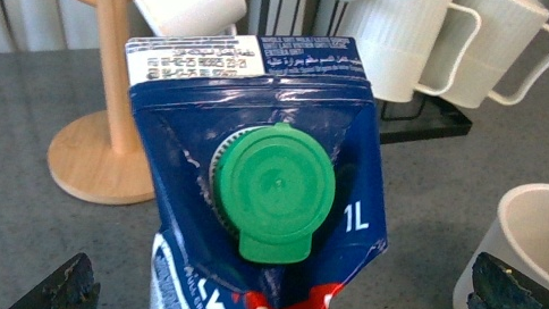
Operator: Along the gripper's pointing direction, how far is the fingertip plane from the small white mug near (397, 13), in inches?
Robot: 11.2 in.
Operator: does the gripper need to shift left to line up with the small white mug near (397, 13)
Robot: No.
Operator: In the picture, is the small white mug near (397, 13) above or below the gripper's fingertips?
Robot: Above.
